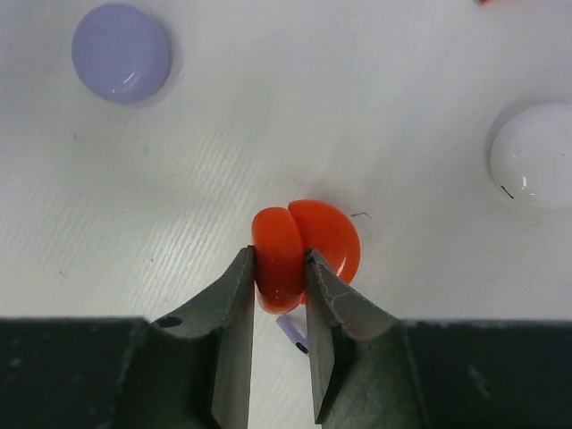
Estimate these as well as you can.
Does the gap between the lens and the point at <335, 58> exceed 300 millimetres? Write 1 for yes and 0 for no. 0
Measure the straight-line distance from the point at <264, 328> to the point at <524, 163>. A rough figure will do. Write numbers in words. one hundred fifty-five millimetres
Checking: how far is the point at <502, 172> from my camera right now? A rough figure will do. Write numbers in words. one hundred sixty-six millimetres
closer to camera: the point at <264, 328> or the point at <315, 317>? the point at <315, 317>
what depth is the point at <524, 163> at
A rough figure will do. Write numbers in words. one hundred sixty millimetres
